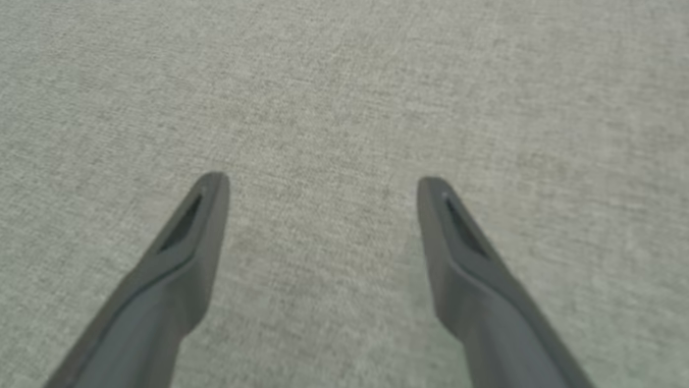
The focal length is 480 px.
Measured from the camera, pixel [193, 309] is 8 cm away.
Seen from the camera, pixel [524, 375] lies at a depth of 7 cm.
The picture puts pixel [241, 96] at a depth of 16 cm.
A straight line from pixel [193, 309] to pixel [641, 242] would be 10 cm long.
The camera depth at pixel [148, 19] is 20 cm.
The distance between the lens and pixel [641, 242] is 11 cm.
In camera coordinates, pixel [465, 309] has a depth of 8 cm.
